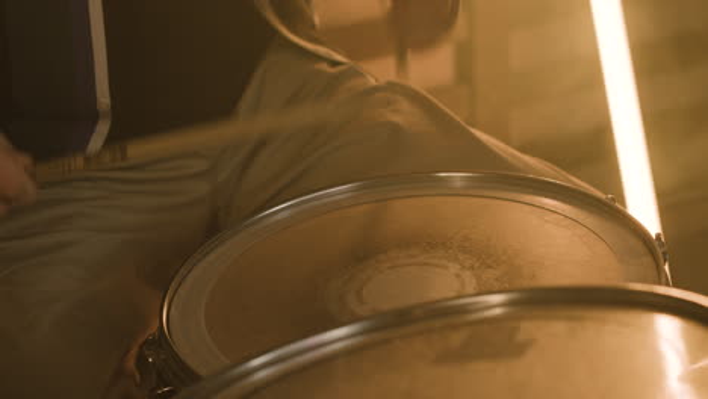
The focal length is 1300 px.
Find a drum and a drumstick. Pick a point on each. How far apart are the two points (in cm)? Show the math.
Drum: pixel (389, 260), depth ≈ 86.8 cm
Drumstick: pixel (191, 141), depth ≈ 109.4 cm
Difference across the image ≈ 18.5 cm
Depth difference = 109.4 − 86.8 = 22.6 cm
Total distance = √(difference across the image² + depth difference²) = √(18.5² + 22.6²) = 29.2 cm
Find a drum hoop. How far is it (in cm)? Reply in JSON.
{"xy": [409, 191], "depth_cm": 94.3}
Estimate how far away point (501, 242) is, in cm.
87.2
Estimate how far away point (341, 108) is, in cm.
111.3
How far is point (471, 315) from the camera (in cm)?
67.6
